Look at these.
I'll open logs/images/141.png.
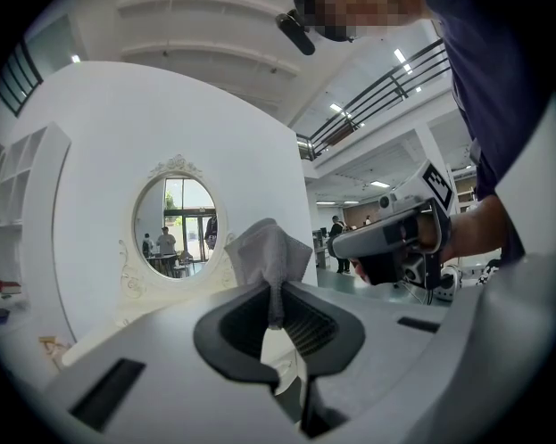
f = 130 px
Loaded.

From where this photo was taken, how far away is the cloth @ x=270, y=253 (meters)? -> Approximately 0.11 m
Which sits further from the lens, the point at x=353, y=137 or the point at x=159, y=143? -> The point at x=353, y=137
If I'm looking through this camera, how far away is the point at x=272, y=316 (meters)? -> Approximately 0.10 m
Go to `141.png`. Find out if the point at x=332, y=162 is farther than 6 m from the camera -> No
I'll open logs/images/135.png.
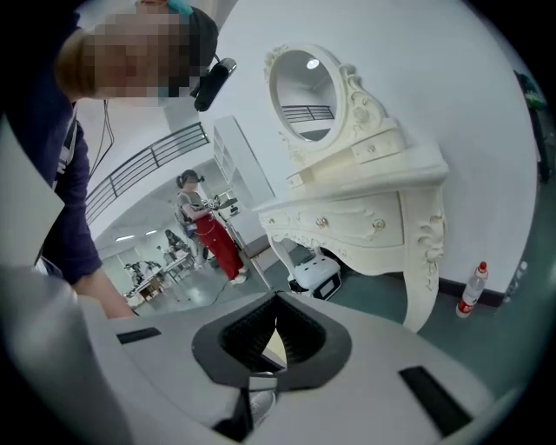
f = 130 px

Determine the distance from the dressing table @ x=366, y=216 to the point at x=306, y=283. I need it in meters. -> Approximately 0.66 m
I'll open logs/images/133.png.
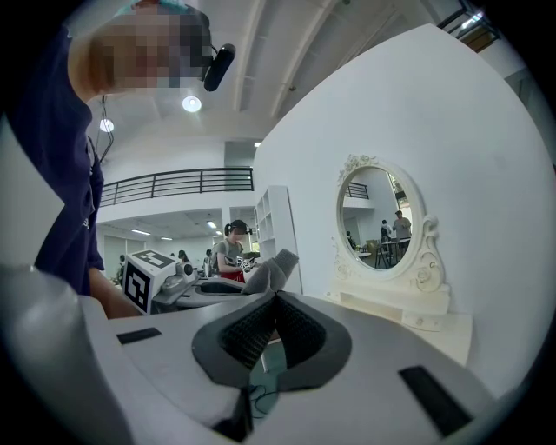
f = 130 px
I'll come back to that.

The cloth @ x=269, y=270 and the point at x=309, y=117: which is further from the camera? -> The point at x=309, y=117
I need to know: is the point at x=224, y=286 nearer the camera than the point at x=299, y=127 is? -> Yes
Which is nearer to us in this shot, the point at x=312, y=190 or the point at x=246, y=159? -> The point at x=312, y=190
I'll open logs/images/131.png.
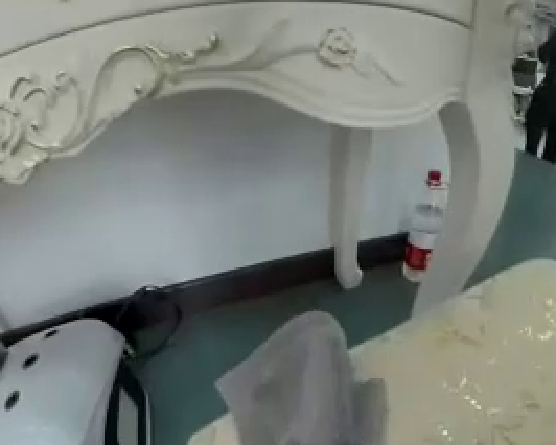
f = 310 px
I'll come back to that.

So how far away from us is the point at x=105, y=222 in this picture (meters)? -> Approximately 0.66 m
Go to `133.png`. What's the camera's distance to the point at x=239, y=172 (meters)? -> Approximately 3.87 m
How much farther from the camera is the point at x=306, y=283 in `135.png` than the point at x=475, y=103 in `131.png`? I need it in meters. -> 0.49 m
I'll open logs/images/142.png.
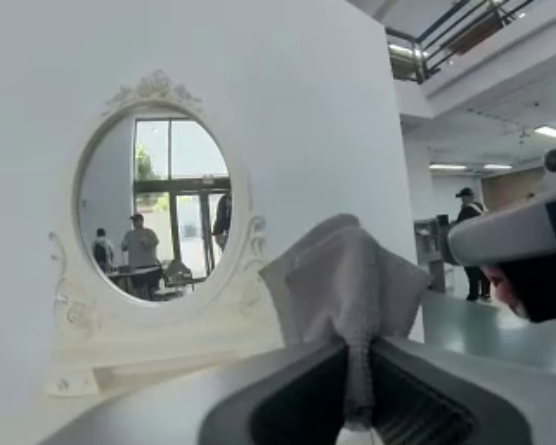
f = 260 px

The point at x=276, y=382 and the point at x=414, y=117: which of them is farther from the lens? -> The point at x=414, y=117
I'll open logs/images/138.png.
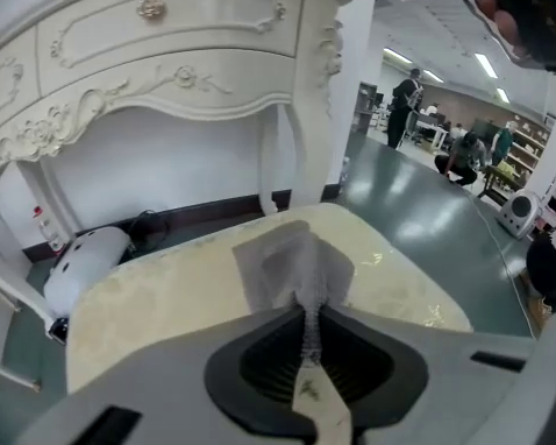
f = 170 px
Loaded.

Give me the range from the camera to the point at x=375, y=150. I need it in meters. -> Approximately 1.93 m
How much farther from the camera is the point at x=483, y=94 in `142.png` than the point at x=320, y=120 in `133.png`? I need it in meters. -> 1.14 m
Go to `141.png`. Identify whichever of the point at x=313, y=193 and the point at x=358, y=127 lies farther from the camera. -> The point at x=313, y=193
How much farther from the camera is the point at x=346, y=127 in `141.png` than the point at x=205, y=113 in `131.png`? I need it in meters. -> 1.82 m
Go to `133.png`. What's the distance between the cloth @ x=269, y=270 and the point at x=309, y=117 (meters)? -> Approximately 1.42 m
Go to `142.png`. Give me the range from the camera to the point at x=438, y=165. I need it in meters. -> Approximately 4.29 m
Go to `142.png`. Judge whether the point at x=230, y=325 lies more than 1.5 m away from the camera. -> No
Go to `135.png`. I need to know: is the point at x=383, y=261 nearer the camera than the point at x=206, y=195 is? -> Yes
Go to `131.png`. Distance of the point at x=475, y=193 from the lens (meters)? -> Approximately 0.33 m
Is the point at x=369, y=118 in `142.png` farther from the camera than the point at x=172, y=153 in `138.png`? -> Yes
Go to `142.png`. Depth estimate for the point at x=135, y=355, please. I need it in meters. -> Approximately 0.67 m
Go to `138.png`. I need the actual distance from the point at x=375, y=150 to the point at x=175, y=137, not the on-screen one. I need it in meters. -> Approximately 2.20 m
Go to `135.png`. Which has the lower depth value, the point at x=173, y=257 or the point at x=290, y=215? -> The point at x=290, y=215
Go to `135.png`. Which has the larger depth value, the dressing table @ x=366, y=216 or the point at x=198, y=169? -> The point at x=198, y=169
